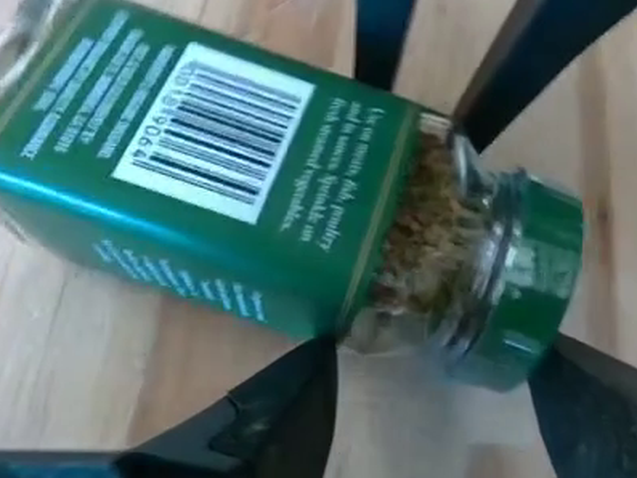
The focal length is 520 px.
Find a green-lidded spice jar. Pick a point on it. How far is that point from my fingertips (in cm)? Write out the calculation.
Where the fingertips would meet: pixel (428, 349), depth ≈ 11.0 cm
Green-lidded spice jar: pixel (233, 178), depth ≈ 8.3 cm
Forward = object depth − fingertip depth = 8.3 − 11.0 = -2.7 cm
Right of the fingertips ≈ -3.4 cm
Down from the fingertips ≈ -3.2 cm
Straight-line distance = √(forward² + right² + down²) = √((-2.7)² + (-3.4)² + (-3.2)²) = 5.4 cm
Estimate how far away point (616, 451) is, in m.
0.070
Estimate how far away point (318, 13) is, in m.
0.157
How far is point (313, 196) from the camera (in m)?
0.085
